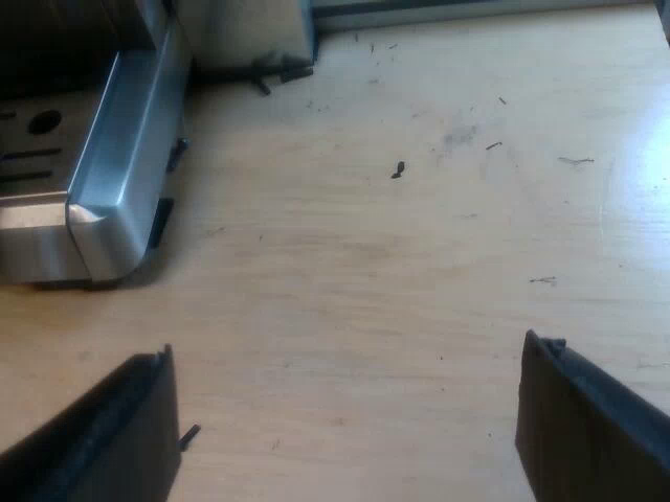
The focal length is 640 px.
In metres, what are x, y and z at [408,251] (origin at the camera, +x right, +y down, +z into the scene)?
(0.034, -0.006, 0.337)

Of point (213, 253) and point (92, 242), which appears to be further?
point (213, 253)

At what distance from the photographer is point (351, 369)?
0.303 m

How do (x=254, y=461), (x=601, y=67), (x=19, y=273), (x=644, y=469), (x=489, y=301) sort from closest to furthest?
(x=644, y=469) → (x=254, y=461) → (x=489, y=301) → (x=19, y=273) → (x=601, y=67)

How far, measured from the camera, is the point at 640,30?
1.331 ft

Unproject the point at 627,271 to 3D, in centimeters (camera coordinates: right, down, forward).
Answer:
(13.6, 0.4, 30.9)

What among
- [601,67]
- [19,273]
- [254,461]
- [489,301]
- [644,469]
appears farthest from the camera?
[601,67]

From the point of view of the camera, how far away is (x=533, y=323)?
301 mm

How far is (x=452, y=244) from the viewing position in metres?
0.335

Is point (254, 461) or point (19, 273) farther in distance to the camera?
point (19, 273)

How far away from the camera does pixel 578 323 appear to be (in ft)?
0.977

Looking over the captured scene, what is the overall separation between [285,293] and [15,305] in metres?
0.153

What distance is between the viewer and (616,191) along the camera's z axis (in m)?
0.337

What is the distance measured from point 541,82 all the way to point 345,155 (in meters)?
0.128

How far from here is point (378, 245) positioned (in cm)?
34.2

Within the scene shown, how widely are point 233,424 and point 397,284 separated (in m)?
0.105

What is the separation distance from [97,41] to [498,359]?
0.942ft

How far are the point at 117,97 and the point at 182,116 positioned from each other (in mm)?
53

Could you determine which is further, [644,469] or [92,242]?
[92,242]

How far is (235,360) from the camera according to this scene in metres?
0.316

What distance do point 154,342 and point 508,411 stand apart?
177 millimetres

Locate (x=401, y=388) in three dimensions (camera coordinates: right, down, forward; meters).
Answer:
(0.026, 0.058, 0.293)

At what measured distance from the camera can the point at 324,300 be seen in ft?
1.074
